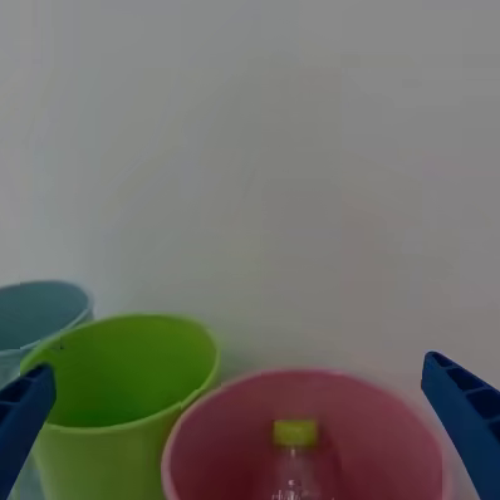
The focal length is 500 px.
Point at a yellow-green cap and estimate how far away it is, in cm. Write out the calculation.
Pixel: (282, 431)
Endpoints: (273, 433), (317, 433)
Apparent span = 317 - 273 = 44 px
Physical span ~ 3.2 cm
Depth = focal length * physical span / apparent span = 500 * 3.2 / 44 = 36.4 cm
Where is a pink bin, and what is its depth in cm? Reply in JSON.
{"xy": [209, 470], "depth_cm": 34.0}
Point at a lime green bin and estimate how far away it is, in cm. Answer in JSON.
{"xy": [99, 456], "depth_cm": 33.0}
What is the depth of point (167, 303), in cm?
54.8
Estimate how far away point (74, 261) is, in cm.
64.3
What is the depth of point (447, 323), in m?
0.381
